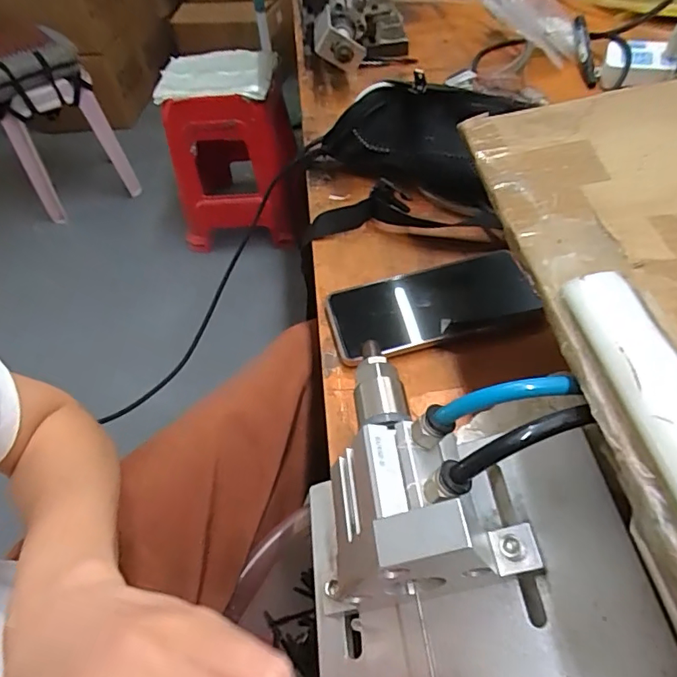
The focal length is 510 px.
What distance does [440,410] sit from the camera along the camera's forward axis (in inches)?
8.77

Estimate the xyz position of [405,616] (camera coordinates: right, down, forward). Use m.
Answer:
(0.033, 0.137, 0.249)

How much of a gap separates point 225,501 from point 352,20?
0.639 metres

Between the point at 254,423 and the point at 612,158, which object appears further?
the point at 254,423

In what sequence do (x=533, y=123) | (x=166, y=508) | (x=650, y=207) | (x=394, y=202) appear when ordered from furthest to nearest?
(x=394, y=202)
(x=166, y=508)
(x=533, y=123)
(x=650, y=207)

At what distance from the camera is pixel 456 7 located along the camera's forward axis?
818 mm

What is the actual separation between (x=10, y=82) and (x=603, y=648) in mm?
2024

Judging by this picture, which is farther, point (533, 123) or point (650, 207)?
point (533, 123)

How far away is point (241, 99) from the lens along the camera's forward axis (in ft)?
4.703

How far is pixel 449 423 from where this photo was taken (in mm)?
223

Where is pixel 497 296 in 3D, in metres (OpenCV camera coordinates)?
(0.130, -0.034, 0.416)

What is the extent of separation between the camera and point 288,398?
0.472m

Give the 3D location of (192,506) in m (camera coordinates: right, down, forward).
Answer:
(-0.123, 0.142, 0.428)

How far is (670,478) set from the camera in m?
0.159

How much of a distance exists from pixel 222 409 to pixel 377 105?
33.0 centimetres

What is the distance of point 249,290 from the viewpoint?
69.71 inches

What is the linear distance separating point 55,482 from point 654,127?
0.403m

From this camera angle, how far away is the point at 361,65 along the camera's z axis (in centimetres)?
71.7

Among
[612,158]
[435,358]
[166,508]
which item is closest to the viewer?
[612,158]

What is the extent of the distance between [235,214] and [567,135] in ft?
4.743

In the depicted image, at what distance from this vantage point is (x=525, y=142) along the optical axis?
1.045ft

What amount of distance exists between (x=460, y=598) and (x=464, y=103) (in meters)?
0.413

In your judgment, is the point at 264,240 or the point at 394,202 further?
the point at 264,240
